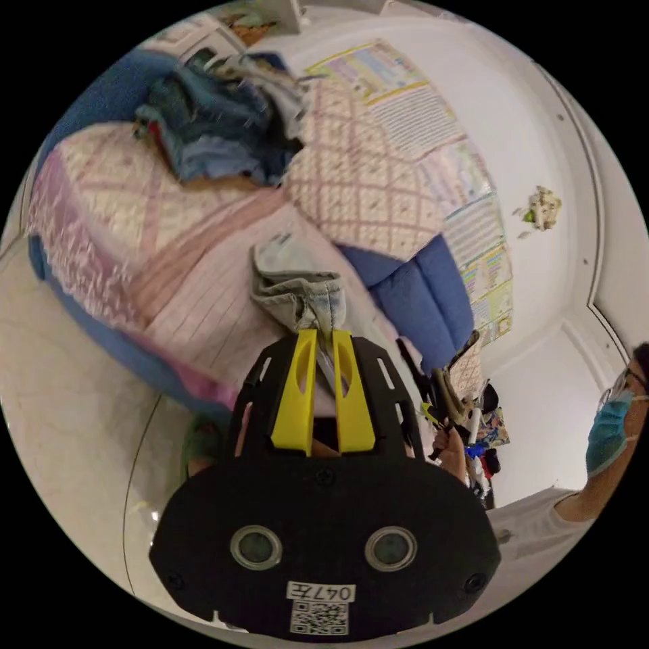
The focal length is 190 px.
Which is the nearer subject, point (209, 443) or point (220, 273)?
point (220, 273)

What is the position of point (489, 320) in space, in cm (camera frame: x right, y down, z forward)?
(238.7, -15.9, 219.2)

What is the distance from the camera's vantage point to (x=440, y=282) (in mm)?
1322

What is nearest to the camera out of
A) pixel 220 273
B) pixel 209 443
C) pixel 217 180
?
pixel 220 273

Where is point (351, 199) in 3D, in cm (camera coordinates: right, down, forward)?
(12.8, -68.2, 85.3)

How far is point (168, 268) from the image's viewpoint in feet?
0.742

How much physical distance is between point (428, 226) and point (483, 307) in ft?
5.933

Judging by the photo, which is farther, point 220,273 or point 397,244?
point 397,244

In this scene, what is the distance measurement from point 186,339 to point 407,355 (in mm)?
1270

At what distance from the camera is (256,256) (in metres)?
0.407

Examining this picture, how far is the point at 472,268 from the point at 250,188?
2254 millimetres

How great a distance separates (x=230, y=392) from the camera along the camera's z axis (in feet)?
1.014

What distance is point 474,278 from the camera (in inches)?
71.02

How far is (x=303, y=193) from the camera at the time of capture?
808mm

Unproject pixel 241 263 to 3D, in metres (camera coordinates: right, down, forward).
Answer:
(-0.181, -0.142, 0.367)

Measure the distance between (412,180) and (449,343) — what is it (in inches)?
59.82

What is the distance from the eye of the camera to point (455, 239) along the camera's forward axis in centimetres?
154.4

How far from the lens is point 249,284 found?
0.364 metres

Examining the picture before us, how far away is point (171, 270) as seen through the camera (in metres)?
0.229

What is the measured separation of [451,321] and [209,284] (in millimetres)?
1861

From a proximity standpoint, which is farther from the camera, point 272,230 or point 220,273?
point 272,230

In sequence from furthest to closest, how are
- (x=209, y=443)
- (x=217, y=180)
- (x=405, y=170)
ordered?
(x=405, y=170) > (x=209, y=443) > (x=217, y=180)

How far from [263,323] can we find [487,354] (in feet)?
12.424
